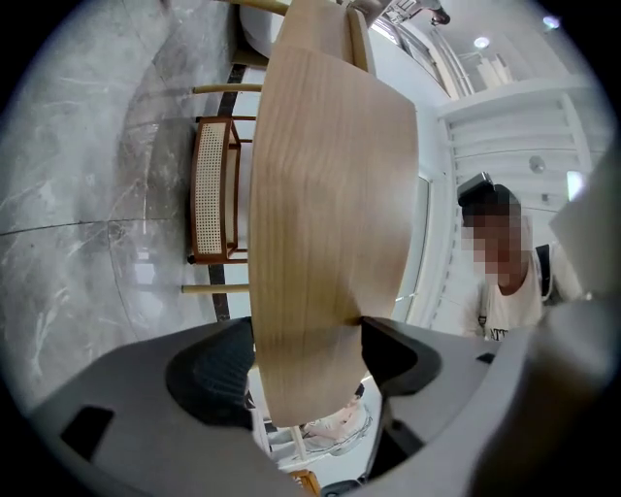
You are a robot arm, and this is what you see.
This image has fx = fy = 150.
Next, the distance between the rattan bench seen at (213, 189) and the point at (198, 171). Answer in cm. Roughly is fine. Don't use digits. eleven centimetres
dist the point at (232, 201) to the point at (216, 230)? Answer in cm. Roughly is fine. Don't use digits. thirty-four centimetres
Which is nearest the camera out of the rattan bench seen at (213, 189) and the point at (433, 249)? the rattan bench seen at (213, 189)
